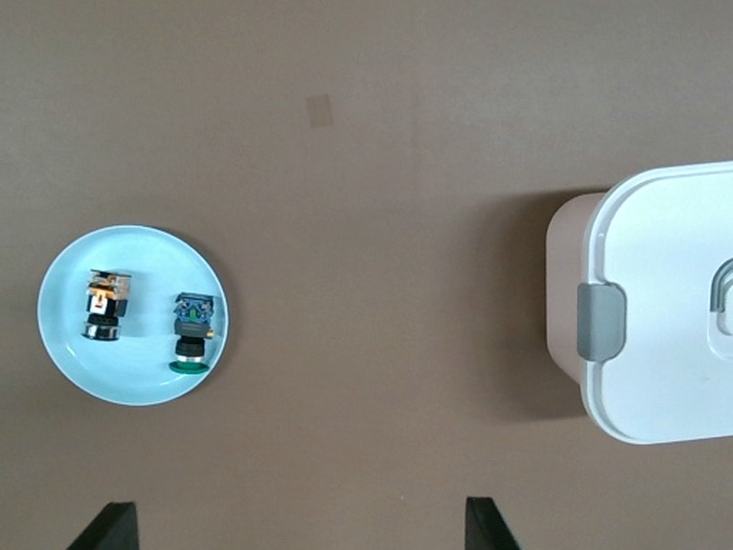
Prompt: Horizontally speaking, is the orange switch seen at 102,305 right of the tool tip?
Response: No.

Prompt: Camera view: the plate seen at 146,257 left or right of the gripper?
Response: Left, I think.

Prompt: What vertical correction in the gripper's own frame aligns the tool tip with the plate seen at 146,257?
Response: Shift 70 millimeters up.

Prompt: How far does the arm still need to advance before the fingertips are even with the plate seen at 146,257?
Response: About 399 millimeters, forward only.

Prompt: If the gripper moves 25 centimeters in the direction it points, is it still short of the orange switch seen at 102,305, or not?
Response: Yes.

